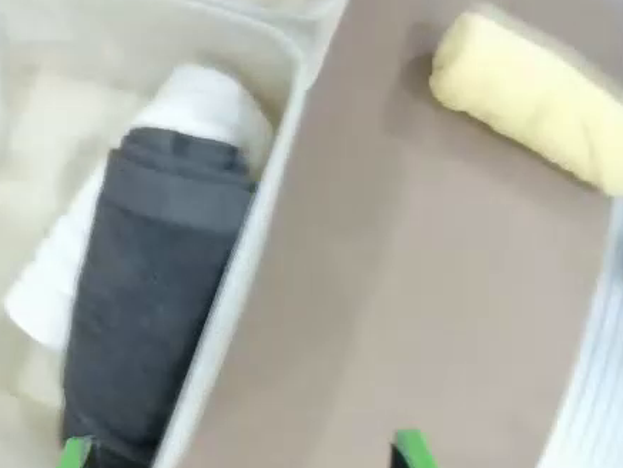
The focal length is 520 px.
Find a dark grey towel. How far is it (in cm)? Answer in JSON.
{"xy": [170, 213], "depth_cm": 22.9}
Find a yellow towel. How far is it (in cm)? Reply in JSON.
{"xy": [492, 74], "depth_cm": 32.9}
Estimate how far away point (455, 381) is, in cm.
39.2
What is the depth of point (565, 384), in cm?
39.7
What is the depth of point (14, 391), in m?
0.37
